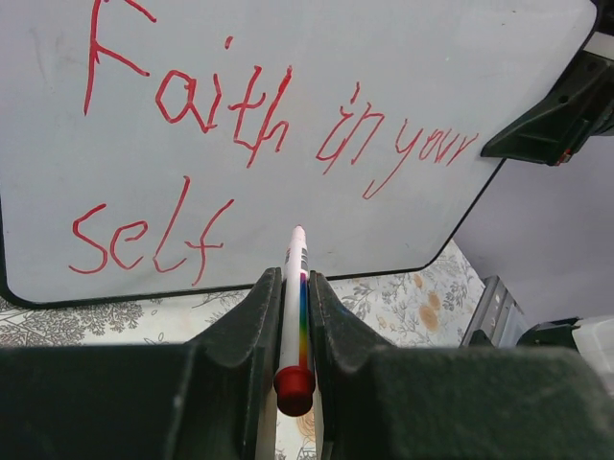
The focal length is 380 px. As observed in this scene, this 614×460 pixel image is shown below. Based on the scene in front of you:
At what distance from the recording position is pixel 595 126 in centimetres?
35.4

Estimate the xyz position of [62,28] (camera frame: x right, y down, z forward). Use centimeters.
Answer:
(-9.9, -8.6, 15.5)

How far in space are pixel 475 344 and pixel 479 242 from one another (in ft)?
0.783

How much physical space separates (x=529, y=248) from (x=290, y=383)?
2.465ft

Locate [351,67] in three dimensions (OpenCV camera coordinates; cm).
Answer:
(3.3, -10.4, 23.4)

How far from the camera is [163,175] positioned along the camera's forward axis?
217 millimetres

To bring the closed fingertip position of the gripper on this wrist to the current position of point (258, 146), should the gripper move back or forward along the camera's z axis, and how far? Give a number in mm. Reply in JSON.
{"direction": "forward", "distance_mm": 87}

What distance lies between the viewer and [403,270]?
16.75 inches

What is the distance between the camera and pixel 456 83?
0.285 meters

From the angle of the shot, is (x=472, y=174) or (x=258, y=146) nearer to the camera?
(x=258, y=146)

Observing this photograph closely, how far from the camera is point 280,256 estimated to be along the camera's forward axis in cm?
31.0

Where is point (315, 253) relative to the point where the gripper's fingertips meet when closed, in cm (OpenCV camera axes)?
(1.5, -0.1, 18.0)

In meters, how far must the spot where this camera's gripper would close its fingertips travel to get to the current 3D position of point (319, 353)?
0.073

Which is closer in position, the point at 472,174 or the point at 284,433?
the point at 284,433

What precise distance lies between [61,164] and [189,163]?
0.212 feet

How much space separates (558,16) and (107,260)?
0.377 metres

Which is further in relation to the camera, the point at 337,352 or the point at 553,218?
the point at 553,218

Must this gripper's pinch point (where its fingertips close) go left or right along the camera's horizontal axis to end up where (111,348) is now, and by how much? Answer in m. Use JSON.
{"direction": "left", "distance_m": 0.016}

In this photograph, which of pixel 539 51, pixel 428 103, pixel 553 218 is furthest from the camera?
pixel 553 218

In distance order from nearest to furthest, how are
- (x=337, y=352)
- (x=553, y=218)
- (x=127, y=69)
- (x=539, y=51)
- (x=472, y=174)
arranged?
1. (x=337, y=352)
2. (x=127, y=69)
3. (x=539, y=51)
4. (x=472, y=174)
5. (x=553, y=218)

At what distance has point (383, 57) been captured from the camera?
9.43 inches

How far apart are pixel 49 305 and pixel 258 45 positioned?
0.670ft

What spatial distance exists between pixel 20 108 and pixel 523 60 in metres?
0.347

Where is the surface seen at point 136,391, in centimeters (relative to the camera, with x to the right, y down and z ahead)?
(-1.4, 1.3, 3.1)

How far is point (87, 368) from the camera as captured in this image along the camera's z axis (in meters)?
0.033

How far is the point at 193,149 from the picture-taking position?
21.7cm

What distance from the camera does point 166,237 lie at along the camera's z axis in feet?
0.801
